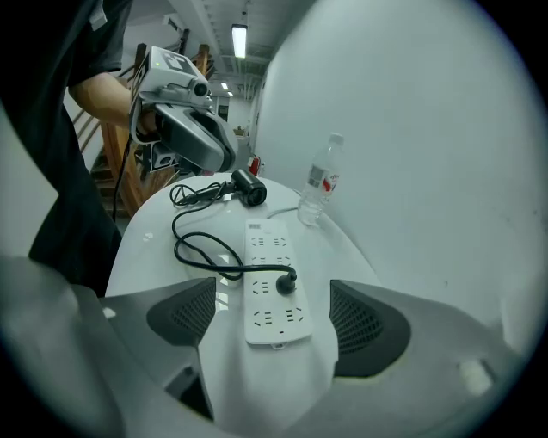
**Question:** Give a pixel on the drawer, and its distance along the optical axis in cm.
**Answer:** This photo doesn't show any drawer.

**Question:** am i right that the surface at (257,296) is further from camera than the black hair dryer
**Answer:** no

